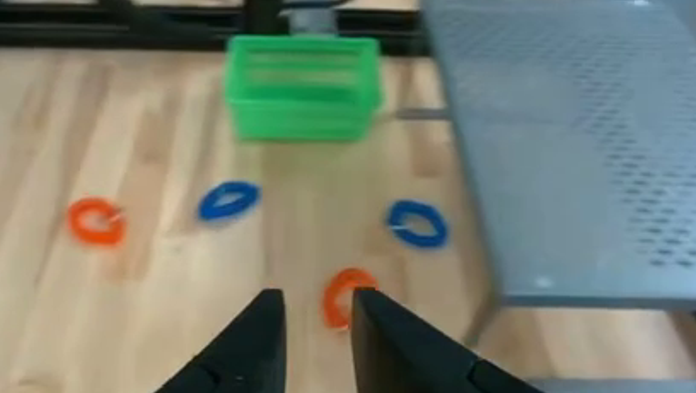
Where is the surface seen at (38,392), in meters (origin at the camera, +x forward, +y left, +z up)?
(0.369, 0.223, -0.141)

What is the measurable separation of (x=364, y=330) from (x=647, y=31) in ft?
1.656

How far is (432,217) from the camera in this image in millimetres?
516

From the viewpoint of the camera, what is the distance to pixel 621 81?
455 mm

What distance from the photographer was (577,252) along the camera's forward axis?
1.092ft

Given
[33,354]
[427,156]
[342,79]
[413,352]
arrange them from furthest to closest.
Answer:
[342,79]
[427,156]
[33,354]
[413,352]

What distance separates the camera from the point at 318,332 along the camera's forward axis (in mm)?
430

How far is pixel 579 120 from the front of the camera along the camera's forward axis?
0.417 meters

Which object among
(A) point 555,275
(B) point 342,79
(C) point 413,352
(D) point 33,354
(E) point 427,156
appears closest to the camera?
(C) point 413,352

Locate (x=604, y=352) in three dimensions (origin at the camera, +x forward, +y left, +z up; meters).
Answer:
(0.447, -0.195, -0.120)

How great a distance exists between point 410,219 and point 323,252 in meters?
0.088

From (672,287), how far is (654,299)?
0.046 feet

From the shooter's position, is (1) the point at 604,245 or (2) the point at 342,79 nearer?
(1) the point at 604,245

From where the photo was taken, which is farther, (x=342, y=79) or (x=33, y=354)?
(x=342, y=79)

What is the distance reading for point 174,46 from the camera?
0.657 meters

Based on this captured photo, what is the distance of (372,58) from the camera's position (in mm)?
590

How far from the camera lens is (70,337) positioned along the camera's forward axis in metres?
0.400

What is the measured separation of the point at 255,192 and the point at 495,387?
0.456 meters

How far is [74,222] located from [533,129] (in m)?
0.380

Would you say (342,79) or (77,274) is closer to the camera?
(77,274)

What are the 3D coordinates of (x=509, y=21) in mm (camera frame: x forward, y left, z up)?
(501, -135, 148)

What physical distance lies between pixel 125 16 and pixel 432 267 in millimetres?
449

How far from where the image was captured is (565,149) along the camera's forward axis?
39.4cm
